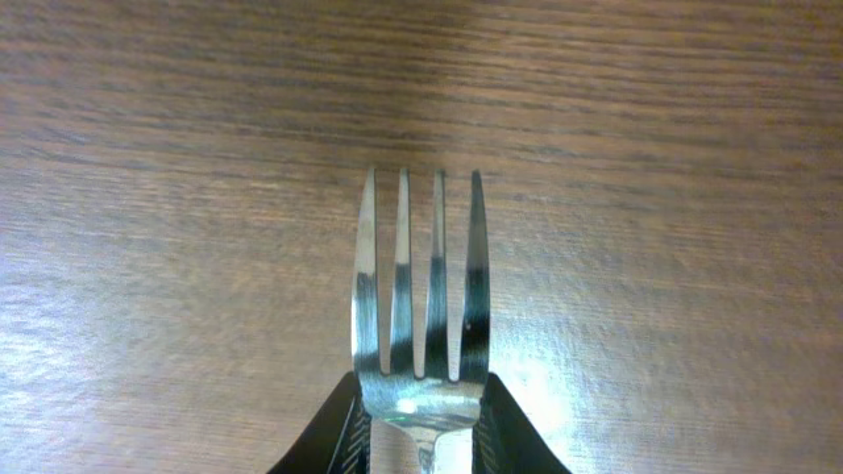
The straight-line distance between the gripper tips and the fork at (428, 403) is 0.004 metres.
